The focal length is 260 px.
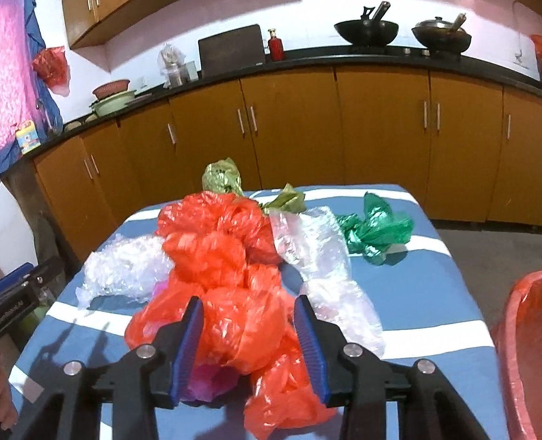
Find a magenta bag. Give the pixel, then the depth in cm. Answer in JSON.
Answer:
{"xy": [209, 381], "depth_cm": 12.7}

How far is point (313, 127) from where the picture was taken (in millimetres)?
969

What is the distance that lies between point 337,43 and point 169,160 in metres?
1.15

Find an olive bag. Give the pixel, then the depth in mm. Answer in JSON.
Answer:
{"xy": [222, 177], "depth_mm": 377}

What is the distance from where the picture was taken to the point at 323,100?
89.8 centimetres

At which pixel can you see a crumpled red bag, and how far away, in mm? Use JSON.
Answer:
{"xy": [242, 327], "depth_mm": 115}

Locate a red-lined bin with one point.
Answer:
(541,364)

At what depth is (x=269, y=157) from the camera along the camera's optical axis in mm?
1088

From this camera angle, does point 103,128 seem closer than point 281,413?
No

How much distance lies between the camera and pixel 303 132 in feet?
3.25

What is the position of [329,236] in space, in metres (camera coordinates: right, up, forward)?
(0.059, -0.016, 0.253)

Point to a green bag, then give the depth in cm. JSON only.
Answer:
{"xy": [375, 231], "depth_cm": 26.3}

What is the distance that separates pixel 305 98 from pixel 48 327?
102.5cm

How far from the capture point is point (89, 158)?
1007 millimetres

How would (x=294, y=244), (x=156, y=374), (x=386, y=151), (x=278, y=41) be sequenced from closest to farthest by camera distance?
1. (x=156, y=374)
2. (x=294, y=244)
3. (x=386, y=151)
4. (x=278, y=41)

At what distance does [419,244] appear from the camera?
27.2 cm

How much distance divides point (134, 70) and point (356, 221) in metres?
2.06

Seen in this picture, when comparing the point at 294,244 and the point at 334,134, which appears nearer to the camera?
the point at 294,244

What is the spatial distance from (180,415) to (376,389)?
17.0 centimetres

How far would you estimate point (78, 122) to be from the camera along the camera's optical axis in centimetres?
134.7

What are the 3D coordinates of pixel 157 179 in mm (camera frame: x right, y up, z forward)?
(-627, 237, 1314)

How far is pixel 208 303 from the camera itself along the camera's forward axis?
0.400 ft
